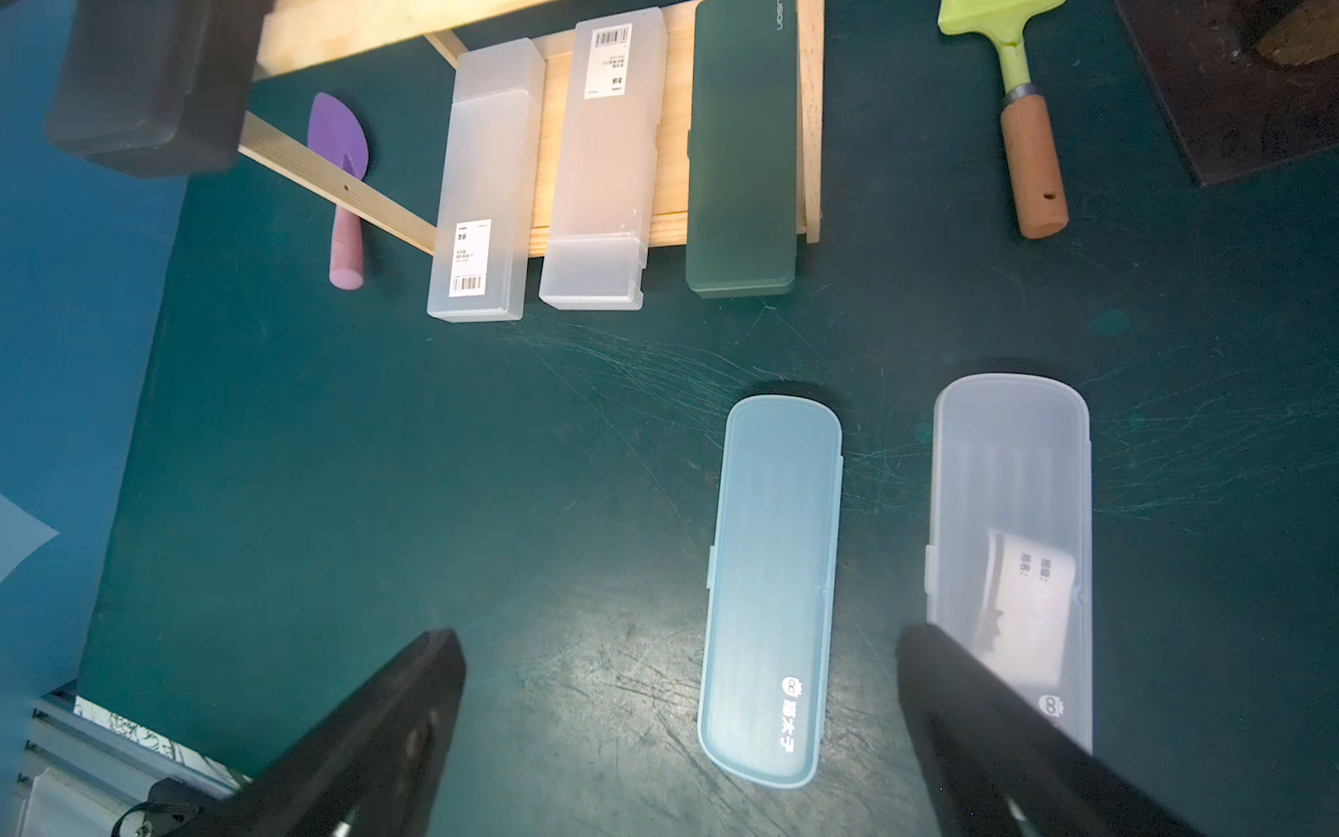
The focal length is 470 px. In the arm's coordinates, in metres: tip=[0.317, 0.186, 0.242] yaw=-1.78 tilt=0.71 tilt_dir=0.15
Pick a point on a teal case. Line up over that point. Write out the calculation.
Teal case: pixel (772, 586)
Going straight down, the gripper lands at: (767, 551)
Error right in the picture ≈ 0.002 m
Error up in the picture ≈ -0.020 m
Picture right, in the arm's axes = (cos(yaw), sin(yaw)) = (cos(-1.78), sin(-1.78)) = (-0.208, -0.978)
Picture up, in the arm's axes = (-sin(yaw), cos(yaw)) = (0.978, -0.208)
Move = error right × picture right + error up × picture up = 0.002 × (-0.208, -0.978) + (-0.020) × (0.978, -0.208) = (-0.020, 0.002) m
New position = tip + move = (0.317, 0.186) + (-0.020, 0.002) = (0.297, 0.188) m
Distance to move = √((-0.020)² + 0.002²) = 0.02010 m
Lined up before the move (within 0.02 m)? 0.02010 ≥ 0.02, so no
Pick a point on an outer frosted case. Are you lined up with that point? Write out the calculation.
Outer frosted case: pixel (482, 194)
Going straight down, the gripper lands at: (767, 551)
Error right in the picture ≈ -0.207 m
Error up in the picture ≈ 0.242 m
Picture right, in the arm's axes = (cos(yaw), sin(yaw)) = (cos(-1.78), sin(-1.78)) = (-0.208, -0.978)
Picture up, in the arm's axes = (-sin(yaw), cos(yaw)) = (0.978, -0.208)
Move = error right × picture right + error up × picture up = -0.207 × (-0.208, -0.978) + 0.242 × (0.978, -0.208) = (0.280, 0.152) m
New position = tip + move = (0.317, 0.186) + (0.280, 0.152) = (0.597, 0.338) m
Distance to move = √(0.280² + 0.152²) = 0.319 m
Lined up (within 0.02 m)? 0.319 ≥ 0.02, so no
